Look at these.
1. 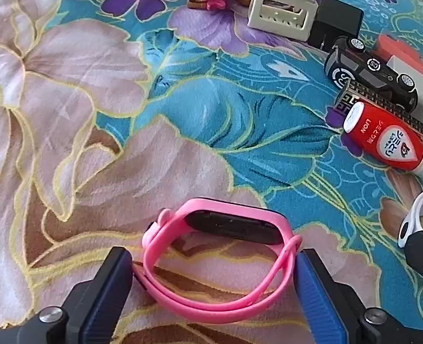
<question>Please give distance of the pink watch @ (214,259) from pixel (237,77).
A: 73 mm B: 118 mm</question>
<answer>B</answer>
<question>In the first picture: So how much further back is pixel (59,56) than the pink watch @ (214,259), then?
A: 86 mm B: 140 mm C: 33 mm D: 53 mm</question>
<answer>D</answer>
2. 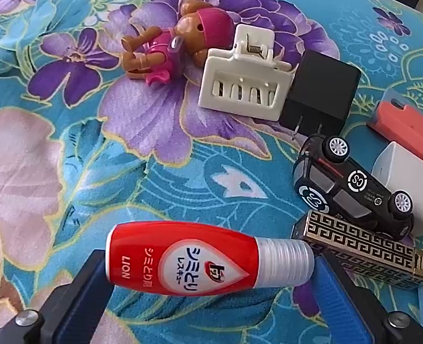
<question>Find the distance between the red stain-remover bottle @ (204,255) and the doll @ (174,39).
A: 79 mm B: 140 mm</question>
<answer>B</answer>
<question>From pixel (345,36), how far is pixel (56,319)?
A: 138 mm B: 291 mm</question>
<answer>B</answer>
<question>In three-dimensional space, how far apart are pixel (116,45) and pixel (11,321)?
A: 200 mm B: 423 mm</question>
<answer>A</answer>
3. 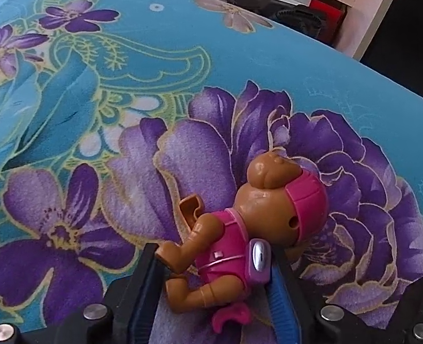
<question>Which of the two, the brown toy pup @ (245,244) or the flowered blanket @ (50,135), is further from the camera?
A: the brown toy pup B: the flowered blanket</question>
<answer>B</answer>
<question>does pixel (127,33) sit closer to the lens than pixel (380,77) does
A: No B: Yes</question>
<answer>B</answer>
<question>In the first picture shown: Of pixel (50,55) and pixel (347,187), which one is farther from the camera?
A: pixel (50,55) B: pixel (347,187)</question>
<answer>A</answer>
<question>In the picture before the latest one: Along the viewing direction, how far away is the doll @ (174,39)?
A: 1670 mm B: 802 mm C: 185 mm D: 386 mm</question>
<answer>C</answer>
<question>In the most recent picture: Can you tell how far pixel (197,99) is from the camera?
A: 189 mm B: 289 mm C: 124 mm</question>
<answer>A</answer>
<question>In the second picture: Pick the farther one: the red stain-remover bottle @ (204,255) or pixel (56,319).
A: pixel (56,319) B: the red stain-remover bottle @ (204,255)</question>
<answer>B</answer>
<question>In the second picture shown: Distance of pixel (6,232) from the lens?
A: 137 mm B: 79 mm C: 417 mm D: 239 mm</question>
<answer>A</answer>
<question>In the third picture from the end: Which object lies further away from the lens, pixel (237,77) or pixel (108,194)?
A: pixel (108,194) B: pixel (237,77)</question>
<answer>B</answer>
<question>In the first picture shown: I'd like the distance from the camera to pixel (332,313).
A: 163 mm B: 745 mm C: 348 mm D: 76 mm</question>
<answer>D</answer>
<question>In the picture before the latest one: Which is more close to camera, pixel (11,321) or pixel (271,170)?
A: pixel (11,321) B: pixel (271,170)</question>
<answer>A</answer>
